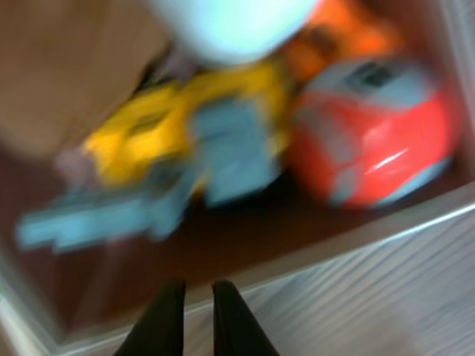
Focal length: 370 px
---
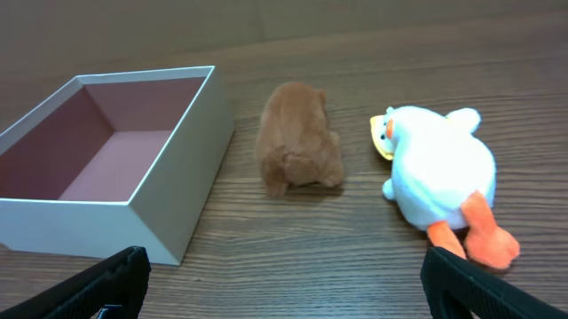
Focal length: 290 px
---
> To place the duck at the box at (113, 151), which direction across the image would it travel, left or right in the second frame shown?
Left
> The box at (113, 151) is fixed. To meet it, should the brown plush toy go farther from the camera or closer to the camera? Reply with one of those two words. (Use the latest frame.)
Farther
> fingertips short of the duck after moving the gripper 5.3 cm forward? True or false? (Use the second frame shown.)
True
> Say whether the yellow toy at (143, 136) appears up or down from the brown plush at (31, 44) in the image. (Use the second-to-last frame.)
Down
